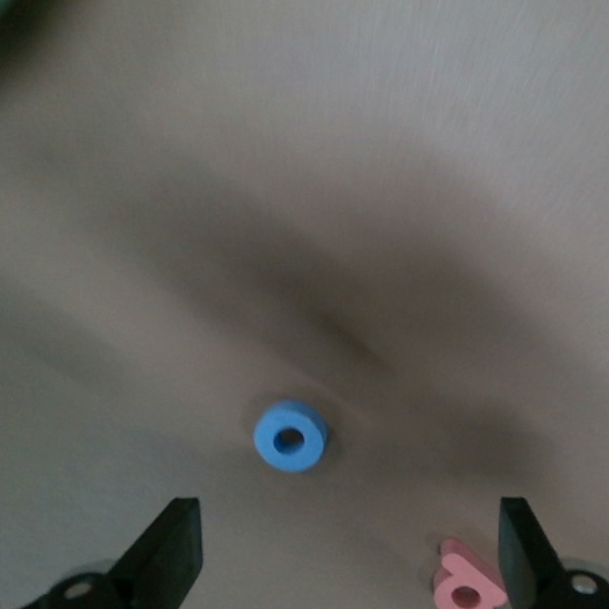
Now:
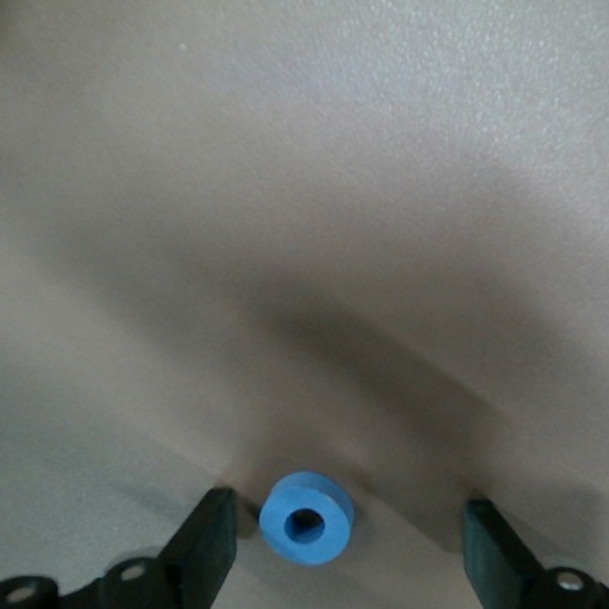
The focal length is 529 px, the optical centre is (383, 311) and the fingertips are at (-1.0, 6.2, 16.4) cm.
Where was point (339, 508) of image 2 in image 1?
[316, 428]
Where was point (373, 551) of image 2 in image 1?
[342, 460]
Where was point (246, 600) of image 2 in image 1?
[243, 499]
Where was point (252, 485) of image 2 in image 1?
[246, 408]
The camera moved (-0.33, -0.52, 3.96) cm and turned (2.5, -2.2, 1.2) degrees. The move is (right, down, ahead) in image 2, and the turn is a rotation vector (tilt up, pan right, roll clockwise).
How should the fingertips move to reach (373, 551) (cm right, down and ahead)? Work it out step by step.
In image 1: (342, 460)
Lens distortion: small
Corrected for the turn = (342, 460) rotated by (-2.5, 2.2, -1.2) degrees = (365, 486)
Parallax in y = 486 - 551 = -65 px
Pixels from centre = 486 - 311 = 175 px
Depth = (focal length * move down - pixels from centre * move ahead) / parallax = (529 * (-0.52) - 175 * 3.96) / (-65) = (-275.08 - 693) / (-65) = -968.08 / (-65) = 14.9 cm
Right of the camera = (x - centre x) * depth / focal length = (373 - 383) * 14.9 / 529 = -0.3 cm
Down from the camera = (y - centre y) * depth / focal length = (551 - 311) * 14.9 / 529 = 6.8 cm
Offset = (right, down, depth) - fingertips = (-0.3, 6.8, 14.9) - (-1.0, 6.2, 16.4) = (0.7, 0.6, -1.5) cm
If I closed now, would that point be between the fingertips? yes
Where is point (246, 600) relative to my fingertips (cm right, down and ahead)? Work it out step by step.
In image 1: (243, 499)
Lens distortion: small
Corrected for the turn = (243, 499) rotated by (-2.5, 2.2, -1.2) degrees = (267, 526)
Parallax in y = 526 - 600 = -74 px
Pixels from centre = 526 - 311 = 215 px
Depth = (focal length * move down - pixels from centre * move ahead) / parallax = (529 * (-0.52) - 215 * 3.96) / (-74) = (-275.08 - 851.4) / (-74) = -1126.48 / (-74) = 15.2 cm
Right of the camera = (x - centre x) * depth / focal length = (246 - 383) * 15.2 / 529 = -3.9 cm
Down from the camera = (y - centre y) * depth / focal length = (600 - 311) * 15.2 / 529 = 8.3 cm
Offset = (right, down, depth) - fingertips = (-3.9, 8.3, 15.2) - (-1.0, 6.2, 16.4) = (-2.9, 2.1, -1.2) cm
If I closed now, would that point be between the fingertips? no
